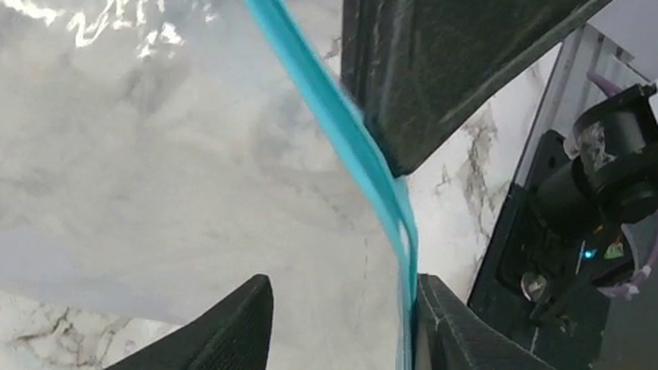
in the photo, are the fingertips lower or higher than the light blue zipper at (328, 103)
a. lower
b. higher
a. lower
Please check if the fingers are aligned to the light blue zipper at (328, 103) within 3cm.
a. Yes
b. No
b. No
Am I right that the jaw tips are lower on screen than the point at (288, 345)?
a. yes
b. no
b. no
